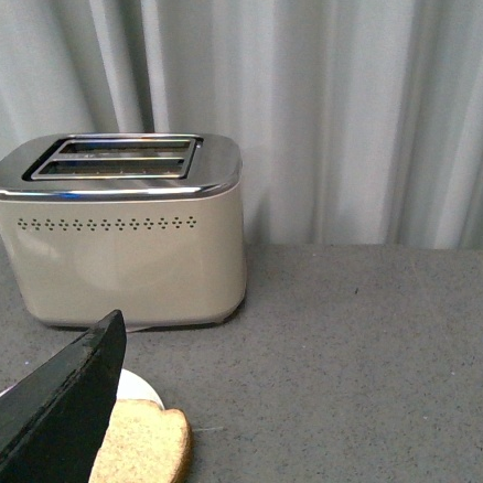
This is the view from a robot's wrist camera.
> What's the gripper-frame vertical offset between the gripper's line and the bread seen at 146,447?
down: 10 inches
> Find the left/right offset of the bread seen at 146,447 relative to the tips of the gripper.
left: 4 inches
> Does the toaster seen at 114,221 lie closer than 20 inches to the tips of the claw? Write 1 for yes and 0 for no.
1
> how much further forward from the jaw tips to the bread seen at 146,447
approx. 5 inches
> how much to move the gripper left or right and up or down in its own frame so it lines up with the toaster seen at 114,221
left: 6 inches / down: 5 inches
